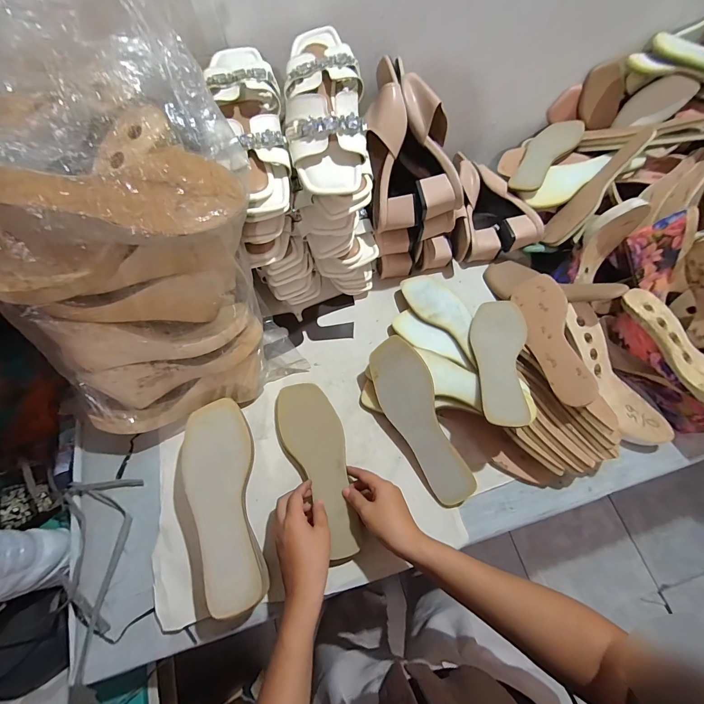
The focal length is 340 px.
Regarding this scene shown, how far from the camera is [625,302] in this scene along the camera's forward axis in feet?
1.775

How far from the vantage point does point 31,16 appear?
10.53 inches

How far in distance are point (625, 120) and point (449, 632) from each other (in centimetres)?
100.5

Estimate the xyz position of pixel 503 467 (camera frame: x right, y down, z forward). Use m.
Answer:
(0.227, 0.173, 0.509)

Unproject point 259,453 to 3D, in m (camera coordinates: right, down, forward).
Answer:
(-0.138, 0.152, 0.508)

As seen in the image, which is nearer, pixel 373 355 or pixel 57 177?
pixel 57 177

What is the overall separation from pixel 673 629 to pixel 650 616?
58 mm

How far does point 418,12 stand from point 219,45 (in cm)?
30.8

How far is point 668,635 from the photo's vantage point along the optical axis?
1.011m

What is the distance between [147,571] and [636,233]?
0.892 m

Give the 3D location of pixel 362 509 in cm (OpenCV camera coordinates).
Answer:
(1.3, 19.4, 41.9)

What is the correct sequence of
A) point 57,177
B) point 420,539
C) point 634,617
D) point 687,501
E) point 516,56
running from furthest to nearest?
1. point 687,501
2. point 634,617
3. point 516,56
4. point 420,539
5. point 57,177

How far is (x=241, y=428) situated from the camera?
452mm

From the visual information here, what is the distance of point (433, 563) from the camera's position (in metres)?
0.366

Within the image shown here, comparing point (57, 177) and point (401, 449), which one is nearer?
point (57, 177)

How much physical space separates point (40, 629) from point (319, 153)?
773 mm

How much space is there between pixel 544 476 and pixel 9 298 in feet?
2.227

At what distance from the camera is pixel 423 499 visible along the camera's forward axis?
48.9 centimetres

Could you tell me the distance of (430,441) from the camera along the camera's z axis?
496mm

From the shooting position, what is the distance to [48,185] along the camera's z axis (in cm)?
28.2

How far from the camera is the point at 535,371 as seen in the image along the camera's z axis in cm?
53.2

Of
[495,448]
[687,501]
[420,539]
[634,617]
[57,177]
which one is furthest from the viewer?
[687,501]

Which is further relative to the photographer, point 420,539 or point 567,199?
point 567,199
